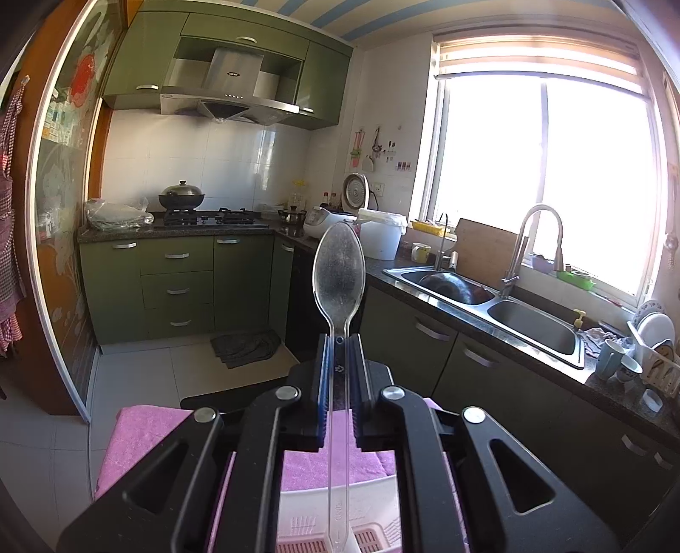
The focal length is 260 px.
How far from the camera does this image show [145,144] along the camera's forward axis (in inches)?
51.54

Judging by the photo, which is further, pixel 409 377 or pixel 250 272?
pixel 250 272

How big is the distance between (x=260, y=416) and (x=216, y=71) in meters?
1.943

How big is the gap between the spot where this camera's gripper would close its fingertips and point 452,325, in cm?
66.6

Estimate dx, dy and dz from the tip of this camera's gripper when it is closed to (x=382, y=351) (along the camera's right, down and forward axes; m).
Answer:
(0.170, 0.239, 0.817)

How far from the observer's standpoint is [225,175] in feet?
5.861

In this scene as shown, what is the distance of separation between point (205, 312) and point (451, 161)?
1.789m

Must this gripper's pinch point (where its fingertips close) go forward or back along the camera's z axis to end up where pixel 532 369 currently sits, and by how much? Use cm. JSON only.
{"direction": "forward", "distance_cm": 36.5}

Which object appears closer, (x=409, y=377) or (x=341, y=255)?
(x=341, y=255)

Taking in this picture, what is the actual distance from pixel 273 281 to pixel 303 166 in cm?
111.5

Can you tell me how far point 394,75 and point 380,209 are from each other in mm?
1008

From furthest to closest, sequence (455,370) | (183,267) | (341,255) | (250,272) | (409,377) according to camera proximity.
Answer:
(250,272) > (183,267) > (409,377) > (455,370) > (341,255)

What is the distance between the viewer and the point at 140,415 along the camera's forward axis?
0.951ft

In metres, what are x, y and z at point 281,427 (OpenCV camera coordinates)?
(-0.016, 0.043, 0.066)

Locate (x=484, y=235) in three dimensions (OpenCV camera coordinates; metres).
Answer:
(0.711, -0.207, 1.111)

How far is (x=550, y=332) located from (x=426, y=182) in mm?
1106

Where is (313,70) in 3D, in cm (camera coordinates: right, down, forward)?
(-17.8, -153.1, 147.6)

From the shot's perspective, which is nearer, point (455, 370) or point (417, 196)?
point (455, 370)

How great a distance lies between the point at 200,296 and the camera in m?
1.467

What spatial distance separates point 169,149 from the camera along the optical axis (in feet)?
4.726

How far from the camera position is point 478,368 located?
24.70 inches

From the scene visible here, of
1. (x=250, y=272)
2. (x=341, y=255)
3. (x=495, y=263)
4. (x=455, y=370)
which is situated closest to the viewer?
(x=341, y=255)

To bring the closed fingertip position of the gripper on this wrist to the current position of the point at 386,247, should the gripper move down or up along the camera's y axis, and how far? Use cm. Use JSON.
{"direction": "up", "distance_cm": 18.0}

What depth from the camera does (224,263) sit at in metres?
1.493

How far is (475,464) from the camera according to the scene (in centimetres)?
4.5

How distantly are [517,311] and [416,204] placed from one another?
0.870 m

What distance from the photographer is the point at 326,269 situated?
151 millimetres
